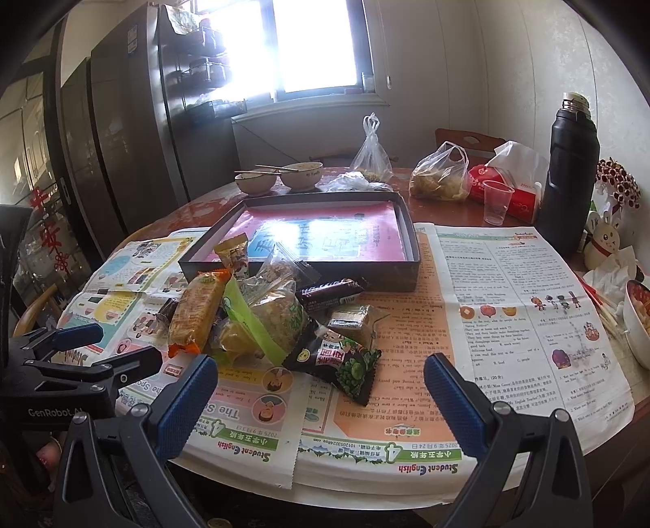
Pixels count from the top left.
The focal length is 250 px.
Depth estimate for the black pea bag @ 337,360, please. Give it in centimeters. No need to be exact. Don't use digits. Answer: Eighteen centimetres.
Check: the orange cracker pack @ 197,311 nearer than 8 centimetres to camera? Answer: No.
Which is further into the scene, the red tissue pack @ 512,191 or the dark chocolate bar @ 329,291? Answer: The red tissue pack.
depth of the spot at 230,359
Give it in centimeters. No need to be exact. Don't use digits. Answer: Twenty centimetres.
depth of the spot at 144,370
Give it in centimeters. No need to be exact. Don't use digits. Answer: Twelve centimetres.
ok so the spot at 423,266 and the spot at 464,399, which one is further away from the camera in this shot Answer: The spot at 423,266.
